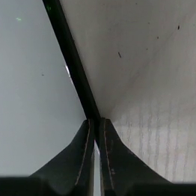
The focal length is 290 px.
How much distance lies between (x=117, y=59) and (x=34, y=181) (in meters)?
0.105

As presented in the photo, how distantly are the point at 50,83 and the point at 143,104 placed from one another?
0.157 ft

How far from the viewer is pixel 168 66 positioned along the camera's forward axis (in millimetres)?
132

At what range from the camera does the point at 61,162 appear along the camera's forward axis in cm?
9.3

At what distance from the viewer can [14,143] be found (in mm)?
178

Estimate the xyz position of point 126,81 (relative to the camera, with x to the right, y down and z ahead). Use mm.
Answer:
(14, -8, 140)

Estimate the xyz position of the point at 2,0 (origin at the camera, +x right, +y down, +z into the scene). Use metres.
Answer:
(-0.043, -0.044, 0.131)

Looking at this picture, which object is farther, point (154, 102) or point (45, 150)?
point (45, 150)

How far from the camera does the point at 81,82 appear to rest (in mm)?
144

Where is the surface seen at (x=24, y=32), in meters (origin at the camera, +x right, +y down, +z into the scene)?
(-0.035, -0.031, 0.137)

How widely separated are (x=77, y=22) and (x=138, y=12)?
0.028 m

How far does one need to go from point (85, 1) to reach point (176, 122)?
7.3 cm

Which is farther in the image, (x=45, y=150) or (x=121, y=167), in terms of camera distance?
(x=45, y=150)

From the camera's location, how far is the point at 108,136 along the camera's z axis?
12.2 cm

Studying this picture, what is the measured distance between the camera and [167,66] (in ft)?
0.433

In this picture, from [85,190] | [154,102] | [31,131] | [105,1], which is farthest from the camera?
[31,131]

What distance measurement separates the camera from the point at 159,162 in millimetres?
162

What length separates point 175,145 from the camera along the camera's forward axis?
0.505 feet

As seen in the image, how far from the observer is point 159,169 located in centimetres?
16.5

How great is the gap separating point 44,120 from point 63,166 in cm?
7.6

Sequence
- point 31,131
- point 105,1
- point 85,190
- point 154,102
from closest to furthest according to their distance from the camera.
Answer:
point 85,190 < point 105,1 < point 154,102 < point 31,131

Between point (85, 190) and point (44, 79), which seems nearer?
point (85, 190)

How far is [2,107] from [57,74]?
0.139 ft
